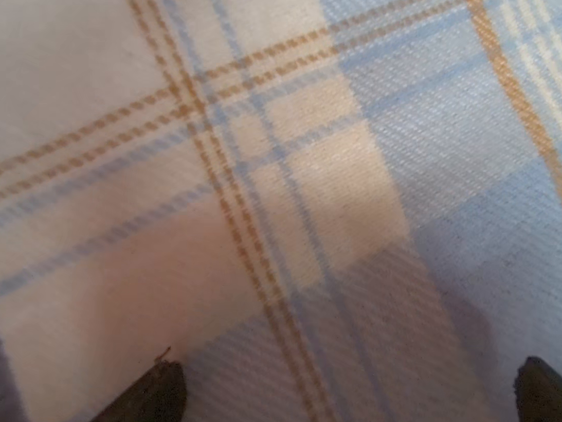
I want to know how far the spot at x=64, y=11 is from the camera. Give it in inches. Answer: 4
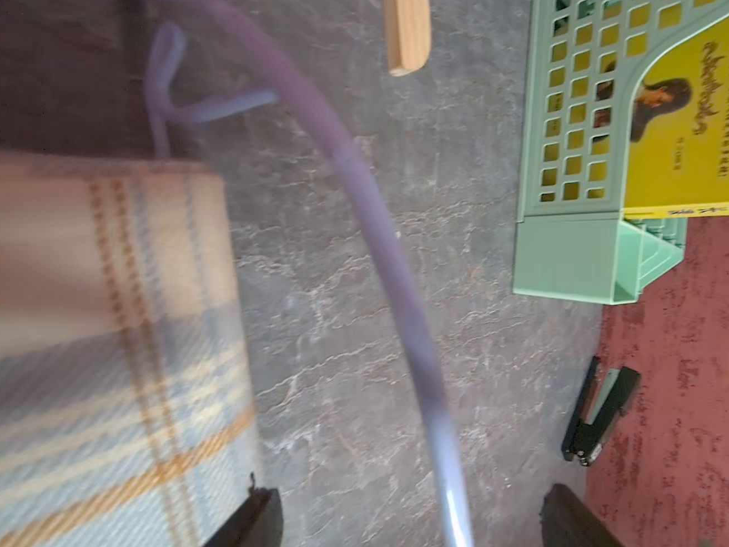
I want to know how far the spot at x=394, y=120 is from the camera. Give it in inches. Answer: 9
